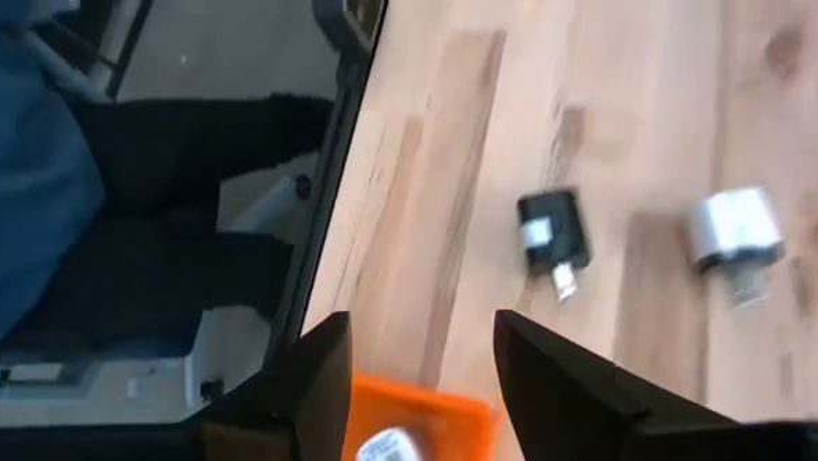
**Tell the distance of the fingers tips to the orange basket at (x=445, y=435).
A. 0.085 metres B. 0.167 metres**
B

